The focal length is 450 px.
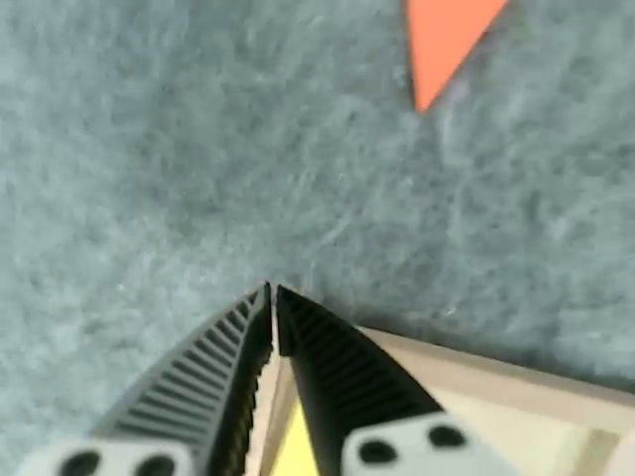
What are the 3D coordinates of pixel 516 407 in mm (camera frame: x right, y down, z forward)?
(60, 50, 136)

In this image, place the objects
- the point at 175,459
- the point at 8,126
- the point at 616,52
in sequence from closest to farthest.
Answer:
the point at 175,459 → the point at 616,52 → the point at 8,126

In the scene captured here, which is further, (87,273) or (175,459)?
(87,273)

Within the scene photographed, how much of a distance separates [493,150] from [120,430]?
106 millimetres

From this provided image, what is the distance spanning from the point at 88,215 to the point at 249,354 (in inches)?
2.94

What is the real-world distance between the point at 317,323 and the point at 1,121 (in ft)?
0.360

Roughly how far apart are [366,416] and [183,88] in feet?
0.313

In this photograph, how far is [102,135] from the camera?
0.426ft

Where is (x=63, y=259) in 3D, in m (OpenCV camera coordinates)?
(-0.082, 0.005, 0.145)

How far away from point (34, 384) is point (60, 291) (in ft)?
0.145

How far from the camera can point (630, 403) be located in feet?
0.432

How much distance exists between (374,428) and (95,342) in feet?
0.380

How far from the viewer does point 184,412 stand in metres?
0.083

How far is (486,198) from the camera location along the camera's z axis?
122 millimetres

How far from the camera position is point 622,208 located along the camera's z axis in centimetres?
11.9

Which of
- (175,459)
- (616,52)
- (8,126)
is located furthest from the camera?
(8,126)

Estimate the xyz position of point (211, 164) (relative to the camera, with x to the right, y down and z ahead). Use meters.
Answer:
(-0.030, -0.023, 0.128)

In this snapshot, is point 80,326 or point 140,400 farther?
point 80,326

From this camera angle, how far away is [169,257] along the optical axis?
0.140 m

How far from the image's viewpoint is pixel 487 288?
0.131 m

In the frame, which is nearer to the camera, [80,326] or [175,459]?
[175,459]

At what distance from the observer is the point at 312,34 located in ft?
0.375

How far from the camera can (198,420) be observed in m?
0.081
